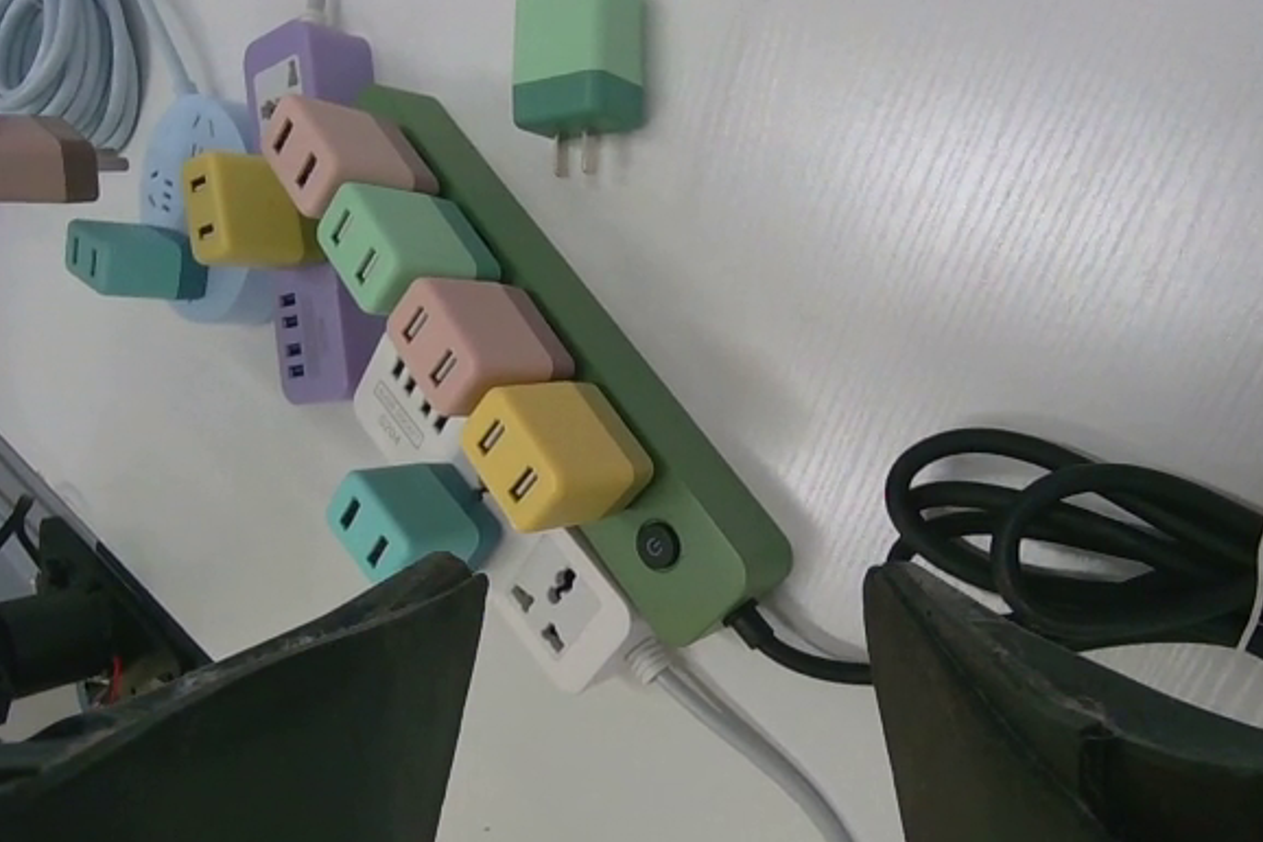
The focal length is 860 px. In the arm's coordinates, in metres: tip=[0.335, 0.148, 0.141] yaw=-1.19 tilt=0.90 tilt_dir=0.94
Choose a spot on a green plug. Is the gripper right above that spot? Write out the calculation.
Green plug: at (582, 20)
Spot straight below the gripper: (888, 480)
Gap right in the image ≈ -0.107 m
Gap up in the image ≈ 0.140 m
Image right, in the arm's axes = (cos(yaw), sin(yaw)) = (cos(-1.19), sin(-1.19)) = (0.372, -0.928)
Image up, in the arm's axes = (-sin(yaw), cos(yaw)) = (0.928, 0.372)
Move = gap right × image right + gap up × image up = -0.107 × (0.372, -0.928) + 0.140 × (0.928, 0.372) = (0.090, 0.151) m
Target = tip + move = (0.335, 0.148) + (0.090, 0.151) = (0.425, 0.299) m
Length of the move = √(0.090² + 0.151²) = 0.176 m
Lined up (within 0.02 m)? 0.176 ≥ 0.02, so no
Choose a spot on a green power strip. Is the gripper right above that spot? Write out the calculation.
Green power strip: at (693, 550)
Spot straight below the gripper: (888, 480)
Gap right in the image ≈ -0.062 m
Gap up in the image ≈ -0.028 m
Image right, in the arm's axes = (cos(yaw), sin(yaw)) = (cos(-1.19), sin(-1.19)) = (0.372, -0.928)
Image up, in the arm's axes = (-sin(yaw), cos(yaw)) = (0.928, 0.372)
Move = gap right × image right + gap up × image up = -0.062 × (0.372, -0.928) + (-0.028) × (0.928, 0.372) = (-0.049, 0.047) m
Target = tip + move = (0.335, 0.148) + (-0.049, 0.047) = (0.286, 0.195) m
Length of the move = √((-0.049)² + 0.047²) = 0.068 m
Lined up (within 0.02 m)? 0.068 ≥ 0.02, so no
